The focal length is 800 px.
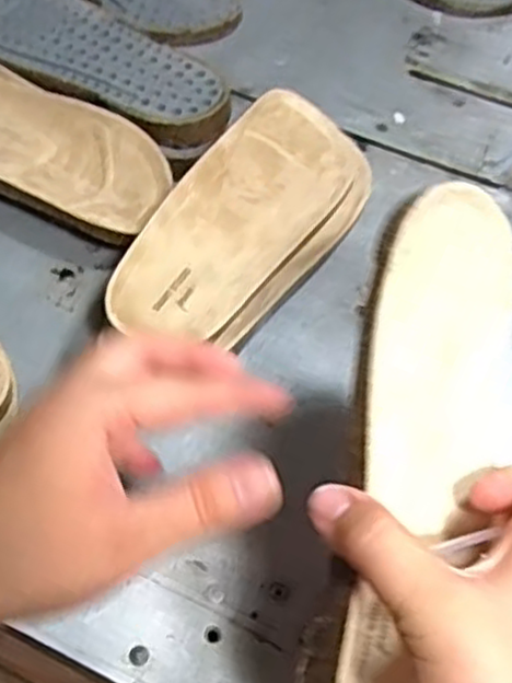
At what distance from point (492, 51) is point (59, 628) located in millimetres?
604

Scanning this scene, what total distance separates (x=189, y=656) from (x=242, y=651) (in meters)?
0.029

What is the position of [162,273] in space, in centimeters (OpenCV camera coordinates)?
(-5.9, -4.3, 50.0)

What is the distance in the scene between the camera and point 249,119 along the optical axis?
0.597 m

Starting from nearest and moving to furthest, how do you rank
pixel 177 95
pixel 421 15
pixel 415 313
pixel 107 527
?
pixel 107 527 < pixel 415 313 < pixel 177 95 < pixel 421 15

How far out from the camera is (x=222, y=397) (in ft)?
1.184

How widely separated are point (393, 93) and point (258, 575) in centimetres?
43.5

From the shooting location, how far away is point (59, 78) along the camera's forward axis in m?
0.624

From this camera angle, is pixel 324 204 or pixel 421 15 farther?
pixel 421 15

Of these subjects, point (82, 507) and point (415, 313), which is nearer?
point (82, 507)

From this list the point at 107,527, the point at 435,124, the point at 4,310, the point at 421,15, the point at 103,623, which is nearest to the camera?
the point at 107,527

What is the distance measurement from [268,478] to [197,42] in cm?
49.7

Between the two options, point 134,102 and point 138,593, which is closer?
point 138,593

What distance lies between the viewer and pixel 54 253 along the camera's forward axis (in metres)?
0.566

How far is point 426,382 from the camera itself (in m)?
0.372

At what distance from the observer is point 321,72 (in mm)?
704

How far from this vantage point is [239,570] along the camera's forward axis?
0.454 metres

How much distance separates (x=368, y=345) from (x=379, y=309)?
0.053 feet

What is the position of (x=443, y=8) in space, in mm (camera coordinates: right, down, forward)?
(169, -302, 756)

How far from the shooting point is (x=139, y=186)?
22.75 inches

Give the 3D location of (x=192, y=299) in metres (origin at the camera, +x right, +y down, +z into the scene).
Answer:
(-0.041, -0.026, 0.502)

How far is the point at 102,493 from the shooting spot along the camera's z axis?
0.314 meters

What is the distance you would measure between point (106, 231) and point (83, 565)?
0.301 m
